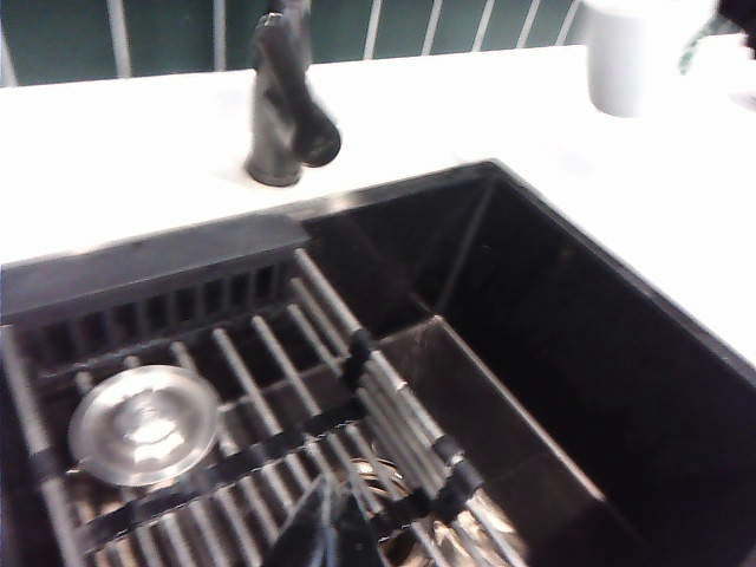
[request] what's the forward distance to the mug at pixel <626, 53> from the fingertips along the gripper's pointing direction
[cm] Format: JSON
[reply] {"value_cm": 35.5}
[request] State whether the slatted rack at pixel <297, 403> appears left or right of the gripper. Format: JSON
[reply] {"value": "left"}
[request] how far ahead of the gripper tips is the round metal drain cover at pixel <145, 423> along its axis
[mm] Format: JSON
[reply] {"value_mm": 183}
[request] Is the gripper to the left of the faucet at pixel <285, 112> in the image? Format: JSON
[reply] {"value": false}
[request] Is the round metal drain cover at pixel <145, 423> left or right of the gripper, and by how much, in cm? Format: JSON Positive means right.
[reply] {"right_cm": -14.2}
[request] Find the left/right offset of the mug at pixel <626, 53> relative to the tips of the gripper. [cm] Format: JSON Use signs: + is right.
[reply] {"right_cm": 17.7}
